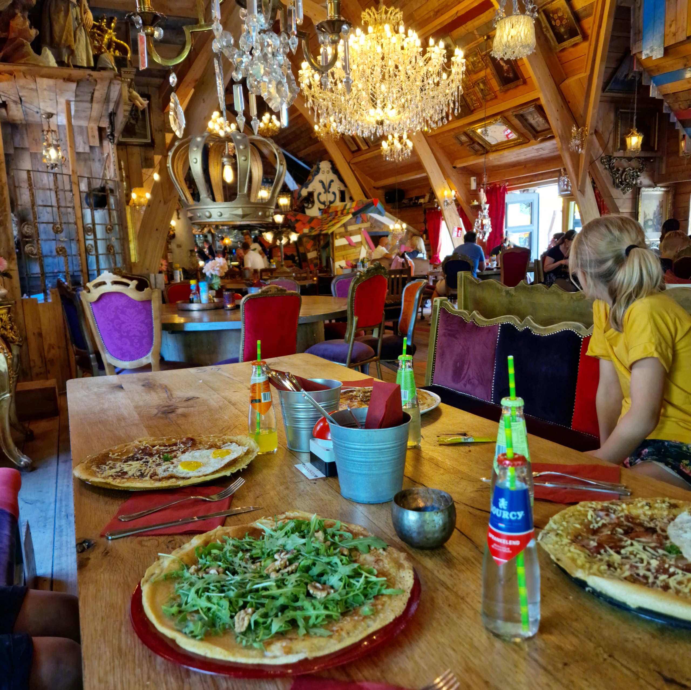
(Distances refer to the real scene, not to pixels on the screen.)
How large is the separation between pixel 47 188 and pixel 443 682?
688 centimetres

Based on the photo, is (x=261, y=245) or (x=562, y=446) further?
(x=261, y=245)

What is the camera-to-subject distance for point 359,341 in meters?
4.21

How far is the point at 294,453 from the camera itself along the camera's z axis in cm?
125

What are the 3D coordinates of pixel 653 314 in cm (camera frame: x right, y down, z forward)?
(87, -9, 151)

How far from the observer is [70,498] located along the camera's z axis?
278 cm

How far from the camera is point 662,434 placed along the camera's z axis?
1612mm

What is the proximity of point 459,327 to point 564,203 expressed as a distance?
9007 mm

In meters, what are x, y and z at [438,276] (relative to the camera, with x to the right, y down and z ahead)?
(1.92, -1.41, 11.00)

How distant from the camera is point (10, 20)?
4492mm

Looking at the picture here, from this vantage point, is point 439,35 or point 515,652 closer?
point 515,652

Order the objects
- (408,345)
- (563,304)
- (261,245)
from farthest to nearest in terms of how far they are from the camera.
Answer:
(261,245) > (408,345) > (563,304)

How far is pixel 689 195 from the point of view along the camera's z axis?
8344 millimetres

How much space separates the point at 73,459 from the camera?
1.26m

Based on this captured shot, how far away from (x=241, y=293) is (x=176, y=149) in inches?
78.9

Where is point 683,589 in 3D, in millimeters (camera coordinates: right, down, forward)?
(411, 297, 646)

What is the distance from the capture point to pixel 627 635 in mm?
608

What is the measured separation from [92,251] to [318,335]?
3726mm

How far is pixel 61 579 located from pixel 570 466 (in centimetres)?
190

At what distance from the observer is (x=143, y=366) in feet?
12.0

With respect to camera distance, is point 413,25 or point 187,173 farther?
point 413,25

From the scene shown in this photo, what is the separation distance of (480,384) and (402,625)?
1945 millimetres

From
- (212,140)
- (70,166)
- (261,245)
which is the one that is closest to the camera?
(212,140)
